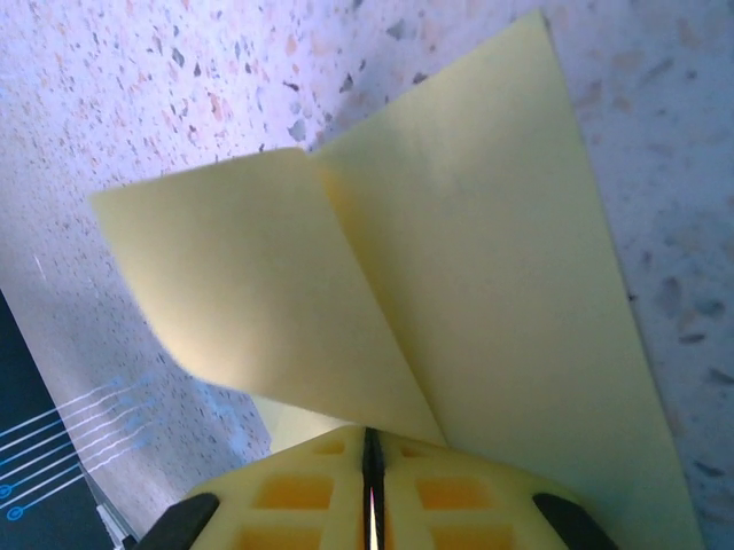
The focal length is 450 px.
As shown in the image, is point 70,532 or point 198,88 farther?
point 70,532

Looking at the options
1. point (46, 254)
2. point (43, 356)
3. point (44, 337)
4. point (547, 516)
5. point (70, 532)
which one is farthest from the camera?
point (70, 532)

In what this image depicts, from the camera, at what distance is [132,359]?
21.5 cm

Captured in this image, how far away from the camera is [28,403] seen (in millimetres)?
596

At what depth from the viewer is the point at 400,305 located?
7.5 centimetres

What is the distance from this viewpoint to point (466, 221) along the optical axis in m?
0.061

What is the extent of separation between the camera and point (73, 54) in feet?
0.441

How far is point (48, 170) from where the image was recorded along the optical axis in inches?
7.92

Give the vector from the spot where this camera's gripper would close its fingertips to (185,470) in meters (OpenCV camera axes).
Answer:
(-0.093, 0.060, 0.129)

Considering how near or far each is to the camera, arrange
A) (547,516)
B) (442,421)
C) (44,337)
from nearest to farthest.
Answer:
(547,516)
(442,421)
(44,337)

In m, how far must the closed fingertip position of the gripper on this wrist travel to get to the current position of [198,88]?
0.084

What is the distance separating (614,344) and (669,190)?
0.019 m

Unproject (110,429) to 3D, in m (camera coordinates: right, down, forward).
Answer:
(-0.196, 0.113, 0.337)

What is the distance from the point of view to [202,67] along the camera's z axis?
9.1cm

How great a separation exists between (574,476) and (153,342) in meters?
0.167

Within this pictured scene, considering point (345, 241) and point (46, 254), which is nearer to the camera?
point (345, 241)

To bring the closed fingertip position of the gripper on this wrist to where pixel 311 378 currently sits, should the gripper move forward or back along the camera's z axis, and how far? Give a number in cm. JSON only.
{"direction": "back", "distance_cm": 1.9}

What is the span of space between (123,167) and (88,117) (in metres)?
0.023

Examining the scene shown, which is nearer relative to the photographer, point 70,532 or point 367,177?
point 367,177

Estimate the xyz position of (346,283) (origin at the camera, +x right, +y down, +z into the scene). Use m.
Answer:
(-0.004, 0.001, 0.073)

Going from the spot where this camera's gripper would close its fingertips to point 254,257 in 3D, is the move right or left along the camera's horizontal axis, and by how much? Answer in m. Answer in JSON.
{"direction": "left", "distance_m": 0.019}

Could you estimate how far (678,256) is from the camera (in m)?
0.045

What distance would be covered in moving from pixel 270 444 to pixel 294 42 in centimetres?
11.0

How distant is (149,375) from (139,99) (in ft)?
0.435

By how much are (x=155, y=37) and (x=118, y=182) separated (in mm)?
62

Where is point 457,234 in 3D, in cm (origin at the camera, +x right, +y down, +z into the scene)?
(1.2, -0.6, 6.3)

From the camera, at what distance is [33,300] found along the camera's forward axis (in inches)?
15.24
